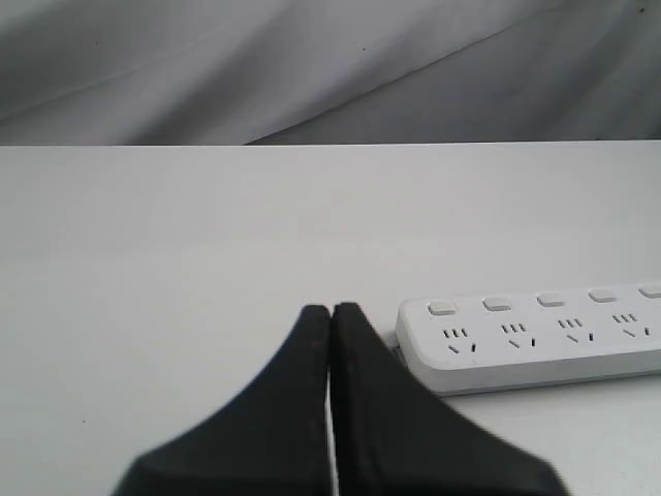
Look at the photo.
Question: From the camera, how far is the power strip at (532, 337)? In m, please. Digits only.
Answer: 0.330

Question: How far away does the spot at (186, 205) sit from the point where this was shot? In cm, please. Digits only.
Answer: 52.7

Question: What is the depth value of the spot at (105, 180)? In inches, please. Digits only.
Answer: 22.5

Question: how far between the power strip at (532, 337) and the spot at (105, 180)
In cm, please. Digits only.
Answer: 46.6

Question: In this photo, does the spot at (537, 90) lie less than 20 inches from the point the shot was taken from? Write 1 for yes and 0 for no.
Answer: 0

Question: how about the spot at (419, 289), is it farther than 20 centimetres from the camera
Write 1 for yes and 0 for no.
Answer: 1

